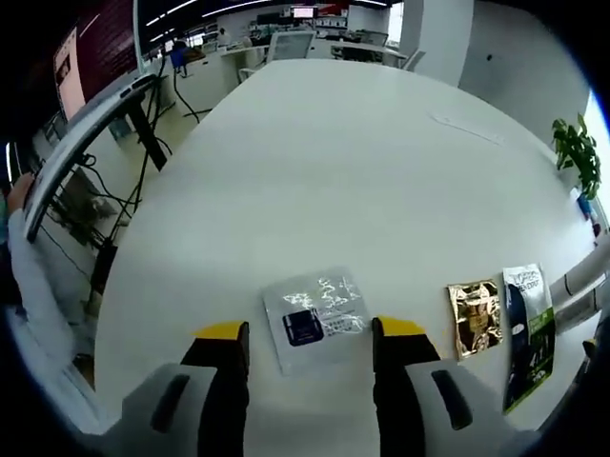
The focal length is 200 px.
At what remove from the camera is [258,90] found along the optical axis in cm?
37.5

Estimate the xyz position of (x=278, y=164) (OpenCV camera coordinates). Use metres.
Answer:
(-0.033, -0.070, 0.211)

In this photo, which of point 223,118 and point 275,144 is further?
point 223,118

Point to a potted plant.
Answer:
(579, 157)

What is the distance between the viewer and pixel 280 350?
0.368 feet

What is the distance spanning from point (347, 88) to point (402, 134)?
22.2cm

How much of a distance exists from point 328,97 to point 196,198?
305mm

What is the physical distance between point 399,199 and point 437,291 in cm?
9.4

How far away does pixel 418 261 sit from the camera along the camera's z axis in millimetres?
144

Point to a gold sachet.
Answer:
(474,319)

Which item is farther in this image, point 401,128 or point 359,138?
point 401,128

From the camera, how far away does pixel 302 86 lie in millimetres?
379

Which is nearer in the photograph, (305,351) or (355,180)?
(305,351)

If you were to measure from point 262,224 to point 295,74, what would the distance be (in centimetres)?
52.2

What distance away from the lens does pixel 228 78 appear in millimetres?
1722

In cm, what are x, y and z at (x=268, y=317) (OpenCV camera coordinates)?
(-2.7, 6.0, 12.5)

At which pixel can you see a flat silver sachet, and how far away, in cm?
(315, 319), 12.4 cm

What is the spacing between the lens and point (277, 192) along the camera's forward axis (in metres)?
0.187

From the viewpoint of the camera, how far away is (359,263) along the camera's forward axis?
14.6 centimetres

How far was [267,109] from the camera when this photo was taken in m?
0.300
